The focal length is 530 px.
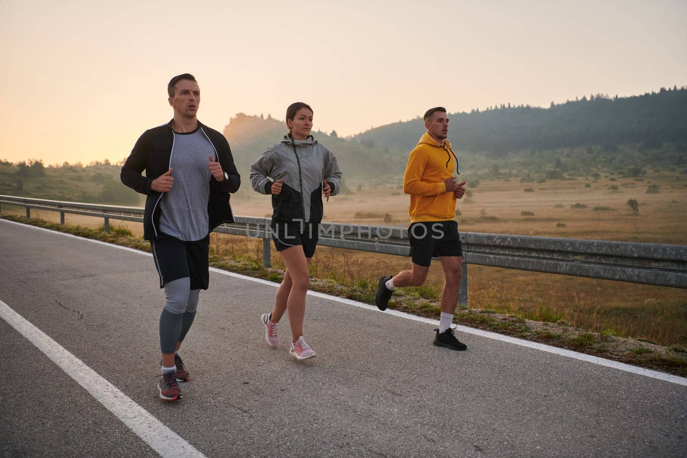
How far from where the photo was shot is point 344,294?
6953mm

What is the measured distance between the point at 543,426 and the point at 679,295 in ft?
56.9

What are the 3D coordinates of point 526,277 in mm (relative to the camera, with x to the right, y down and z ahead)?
(7142, 1876, 20594)

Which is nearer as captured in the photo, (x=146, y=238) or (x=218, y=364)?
(x=146, y=238)

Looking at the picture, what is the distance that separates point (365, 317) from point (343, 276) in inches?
128

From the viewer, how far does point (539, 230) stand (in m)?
38.7

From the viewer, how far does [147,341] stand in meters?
4.76

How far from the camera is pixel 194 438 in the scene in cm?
292

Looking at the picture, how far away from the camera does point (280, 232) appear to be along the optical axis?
4.26 m

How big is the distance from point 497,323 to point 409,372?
1849mm

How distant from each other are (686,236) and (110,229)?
33612 millimetres

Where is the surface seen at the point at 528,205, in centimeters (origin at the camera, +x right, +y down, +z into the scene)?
(2200, -276, 6284)

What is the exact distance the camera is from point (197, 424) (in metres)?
3.11

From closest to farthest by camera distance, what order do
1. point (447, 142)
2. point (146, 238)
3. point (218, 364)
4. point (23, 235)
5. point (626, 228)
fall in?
point (146, 238)
point (218, 364)
point (447, 142)
point (23, 235)
point (626, 228)

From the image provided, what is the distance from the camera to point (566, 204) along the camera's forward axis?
62000mm

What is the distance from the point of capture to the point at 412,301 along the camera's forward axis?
250 inches

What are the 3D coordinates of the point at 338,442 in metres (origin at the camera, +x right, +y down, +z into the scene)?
(-0.03, 1.15, 2.85)

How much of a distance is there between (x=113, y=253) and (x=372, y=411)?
885 cm

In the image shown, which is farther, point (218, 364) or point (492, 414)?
point (218, 364)

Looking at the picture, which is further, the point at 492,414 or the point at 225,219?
the point at 225,219

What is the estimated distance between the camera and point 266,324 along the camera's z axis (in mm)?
4738

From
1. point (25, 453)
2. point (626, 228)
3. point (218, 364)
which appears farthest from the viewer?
point (626, 228)

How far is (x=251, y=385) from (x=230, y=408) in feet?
1.35
